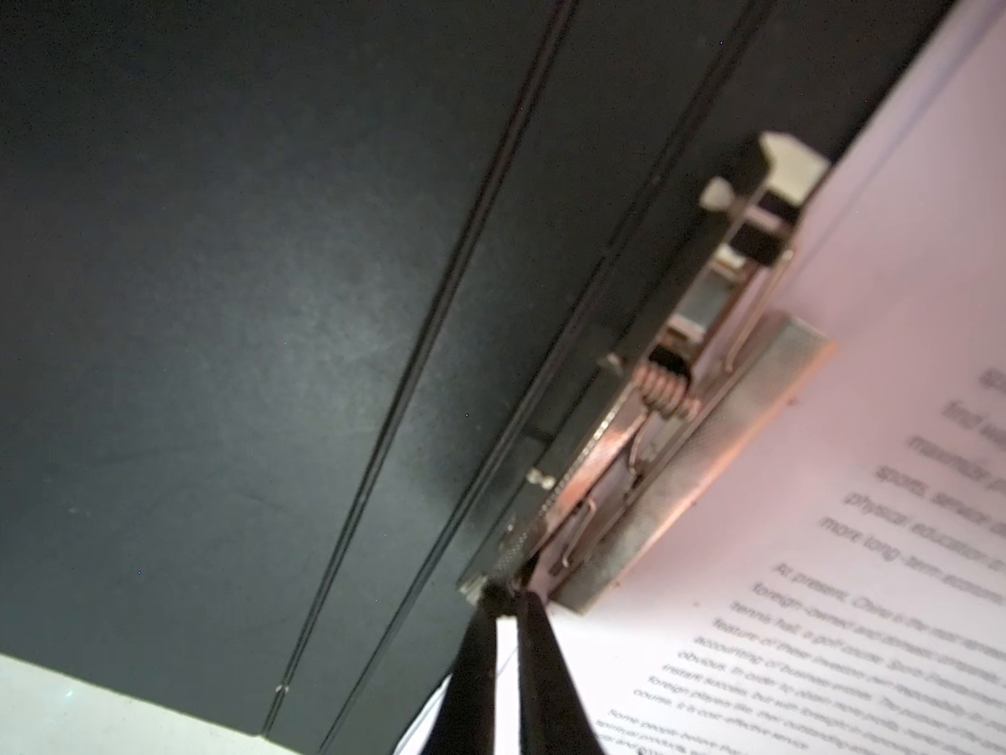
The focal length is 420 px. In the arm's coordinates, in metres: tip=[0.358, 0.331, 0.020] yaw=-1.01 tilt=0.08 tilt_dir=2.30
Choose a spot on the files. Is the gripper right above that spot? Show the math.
Files: at (901, 523)
Where the gripper would land: (502, 595)
Offset right in the picture ≈ 0.077 m
Offset up in the picture ≈ 0.028 m
Picture right, in the arm's axes = (cos(yaw), sin(yaw)) = (cos(-1.01), sin(-1.01)) = (0.532, -0.847)
Picture up, in the arm's axes = (-sin(yaw), cos(yaw)) = (0.847, 0.532)
Move = offset right · picture right + offset up · picture up = 0.077 · (0.532, -0.847) + 0.028 · (0.847, 0.532) = (0.065, -0.050) m
New position = tip + move = (0.358, 0.331) + (0.065, -0.050) = (0.423, 0.281) m
Length of the move = √(0.065² + (-0.050)²) = 0.082 m
Lined up (within 0.02 m)? 0.082 ≥ 0.02, so no
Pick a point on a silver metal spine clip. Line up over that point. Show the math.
Silver metal spine clip: at (659, 425)
Where the gripper would land: (502, 595)
Offset right in the picture ≈ 0.028 m
Offset up in the picture ≈ 0.048 m
Picture right, in the arm's axes = (cos(yaw), sin(yaw)) = (cos(-1.01), sin(-1.01)) = (0.532, -0.847)
Picture up, in the arm's axes = (-sin(yaw), cos(yaw)) = (0.847, 0.532)
Move = offset right · picture right + offset up · picture up = 0.028 · (0.532, -0.847) + 0.048 · (0.847, 0.532) = (0.056, 0.002) m
New position = tip + move = (0.358, 0.331) + (0.056, 0.002) = (0.414, 0.333) m
Length of the move = √(0.056² + 0.002²) = 0.056 m
Lined up already (within 0.02 m)? 0.056 ≥ 0.02, so no
